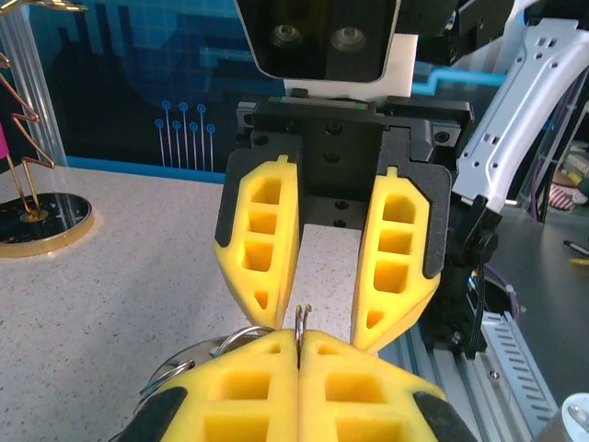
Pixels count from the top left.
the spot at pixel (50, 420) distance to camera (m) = 0.31
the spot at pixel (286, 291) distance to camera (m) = 0.13
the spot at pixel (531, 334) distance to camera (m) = 0.43
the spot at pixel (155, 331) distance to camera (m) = 0.40
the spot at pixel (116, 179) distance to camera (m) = 0.71
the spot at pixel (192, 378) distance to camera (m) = 0.07
